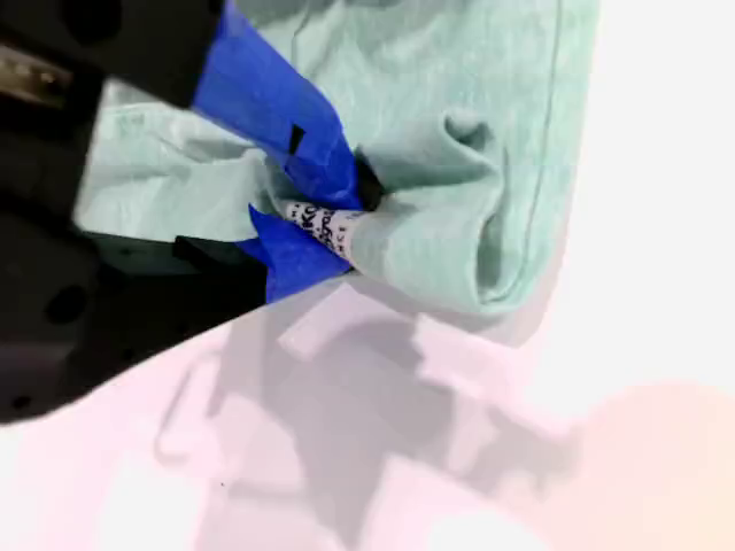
The z-distance from the camera to the point at (38, 510) is twenty centimetres.
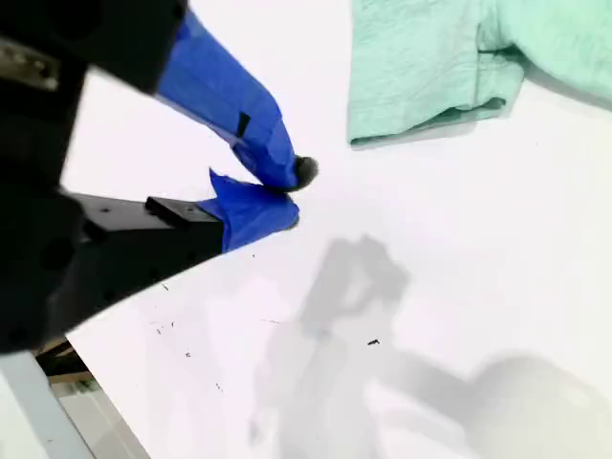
The z-distance from the camera to the point at (152, 131) is twenty-three centimetres.
